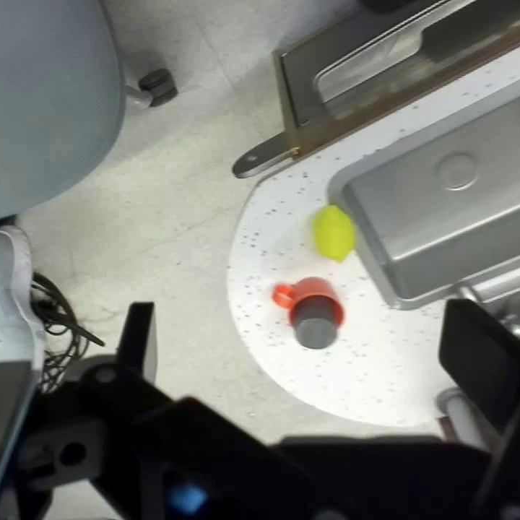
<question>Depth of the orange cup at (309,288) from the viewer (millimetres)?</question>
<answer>566 millimetres</answer>
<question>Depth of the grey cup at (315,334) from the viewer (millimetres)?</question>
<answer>524 millimetres</answer>
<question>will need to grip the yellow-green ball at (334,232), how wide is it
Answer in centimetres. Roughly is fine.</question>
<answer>5 centimetres</answer>
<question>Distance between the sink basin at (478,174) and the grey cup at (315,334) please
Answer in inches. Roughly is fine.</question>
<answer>10 inches</answer>
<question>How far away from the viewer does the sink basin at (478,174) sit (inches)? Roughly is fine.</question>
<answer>22 inches</answer>
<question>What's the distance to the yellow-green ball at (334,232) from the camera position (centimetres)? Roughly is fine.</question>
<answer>50 centimetres</answer>
